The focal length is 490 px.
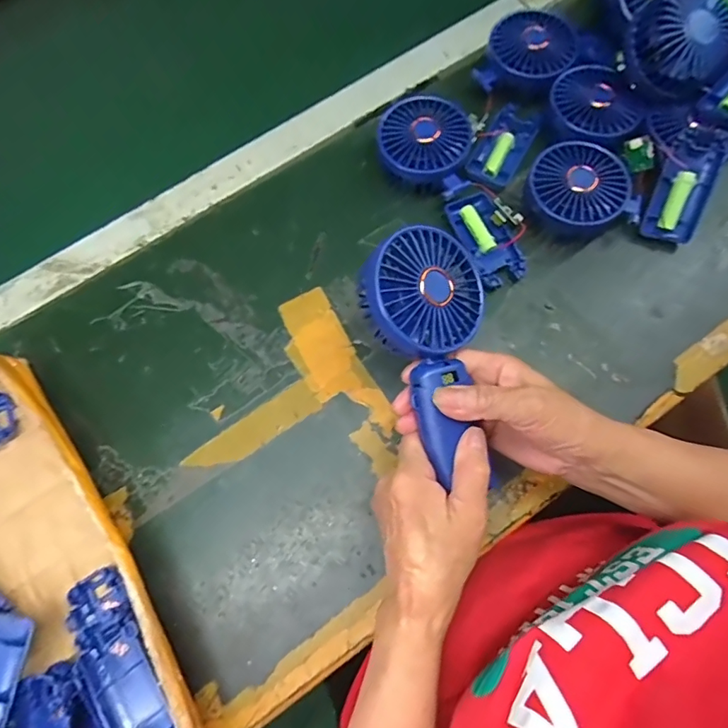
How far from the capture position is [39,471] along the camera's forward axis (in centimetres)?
40.3

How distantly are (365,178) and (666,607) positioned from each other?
0.428 meters

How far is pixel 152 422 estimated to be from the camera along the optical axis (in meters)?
0.419

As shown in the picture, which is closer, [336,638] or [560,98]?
[336,638]

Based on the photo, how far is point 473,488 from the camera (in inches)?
11.92

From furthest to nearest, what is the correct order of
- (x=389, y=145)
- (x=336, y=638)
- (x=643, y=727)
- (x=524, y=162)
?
(x=524, y=162) > (x=389, y=145) > (x=336, y=638) > (x=643, y=727)

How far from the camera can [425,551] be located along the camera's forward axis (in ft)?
0.979

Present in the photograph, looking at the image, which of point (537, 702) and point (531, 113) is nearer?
point (537, 702)

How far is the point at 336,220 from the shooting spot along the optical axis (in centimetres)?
47.6

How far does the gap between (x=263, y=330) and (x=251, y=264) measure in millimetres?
68

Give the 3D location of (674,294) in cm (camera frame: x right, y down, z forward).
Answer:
(28.2, -6.3, 44.2)

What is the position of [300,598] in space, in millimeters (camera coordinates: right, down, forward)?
(-49, 181, 376)

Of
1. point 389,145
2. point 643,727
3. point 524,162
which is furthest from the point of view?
point 524,162

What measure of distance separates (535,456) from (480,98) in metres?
0.368

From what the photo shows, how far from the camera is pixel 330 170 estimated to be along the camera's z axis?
1.637 feet

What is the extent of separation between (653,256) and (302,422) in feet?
1.179

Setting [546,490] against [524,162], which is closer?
[546,490]

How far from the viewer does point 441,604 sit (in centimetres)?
29.2

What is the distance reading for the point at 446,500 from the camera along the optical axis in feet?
1.003

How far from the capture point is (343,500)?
0.403 metres

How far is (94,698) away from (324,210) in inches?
17.12

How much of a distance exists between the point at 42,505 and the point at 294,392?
0.221 m

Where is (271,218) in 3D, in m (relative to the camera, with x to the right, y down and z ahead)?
(-0.092, -0.143, 0.479)
